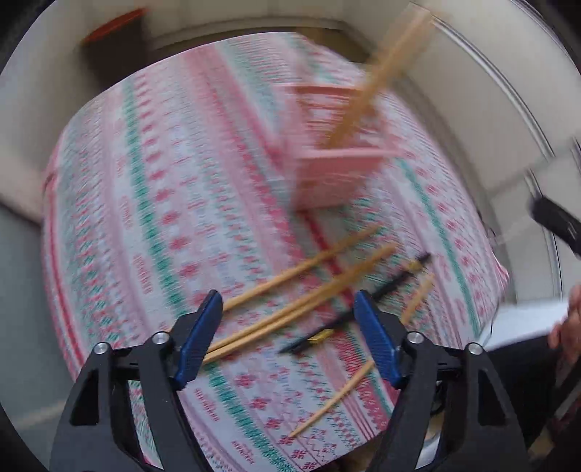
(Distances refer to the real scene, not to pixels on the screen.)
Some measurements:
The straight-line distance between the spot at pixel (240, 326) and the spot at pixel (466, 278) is 0.30 m.
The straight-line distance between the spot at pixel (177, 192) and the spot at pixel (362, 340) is 0.24 m.
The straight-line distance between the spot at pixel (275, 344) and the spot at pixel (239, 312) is 0.04 m.
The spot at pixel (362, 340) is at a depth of 0.20 m.
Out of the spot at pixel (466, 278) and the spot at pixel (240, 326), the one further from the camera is the spot at pixel (466, 278).
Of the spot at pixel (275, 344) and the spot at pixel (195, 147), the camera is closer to the spot at pixel (275, 344).
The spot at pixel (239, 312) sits 0.19 m from the camera.
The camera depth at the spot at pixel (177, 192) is 0.21 m.
